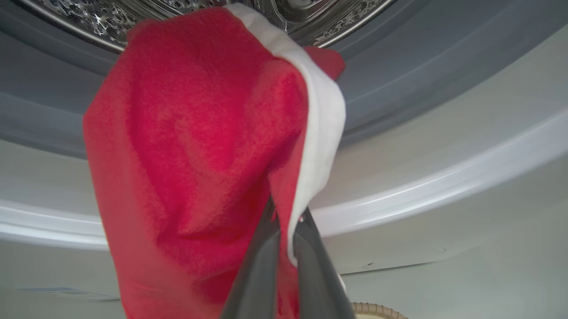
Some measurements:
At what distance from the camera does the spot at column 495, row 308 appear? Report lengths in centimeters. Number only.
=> 33.5
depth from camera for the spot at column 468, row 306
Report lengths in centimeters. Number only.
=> 33.2
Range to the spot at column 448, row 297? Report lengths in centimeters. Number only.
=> 33.5
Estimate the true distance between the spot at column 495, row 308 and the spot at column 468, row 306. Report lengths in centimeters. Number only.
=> 5.3
